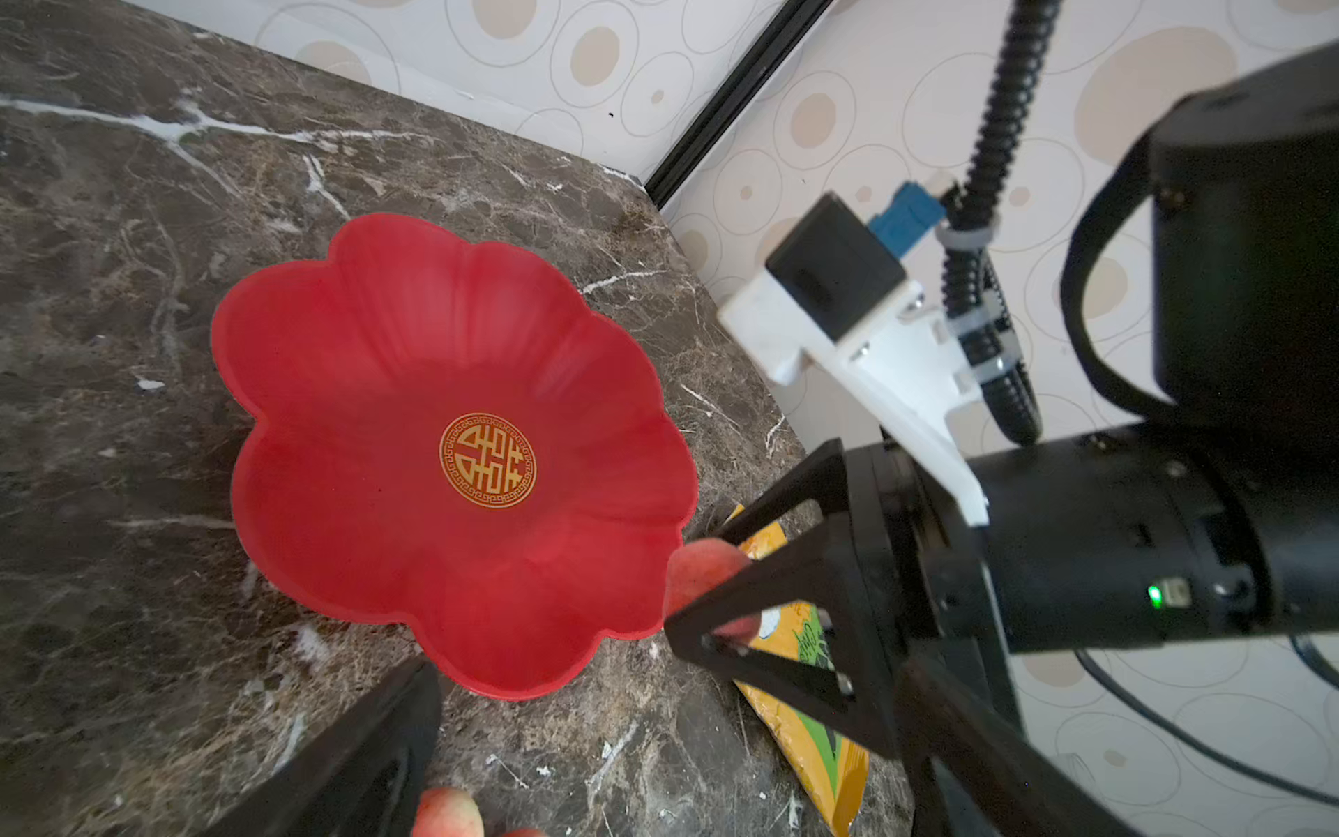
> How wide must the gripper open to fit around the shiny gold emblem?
0.060 meters.
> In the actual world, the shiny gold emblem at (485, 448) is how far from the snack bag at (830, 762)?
0.309 meters.
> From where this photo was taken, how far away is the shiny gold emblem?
0.286 meters.
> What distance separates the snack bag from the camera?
0.327 meters.
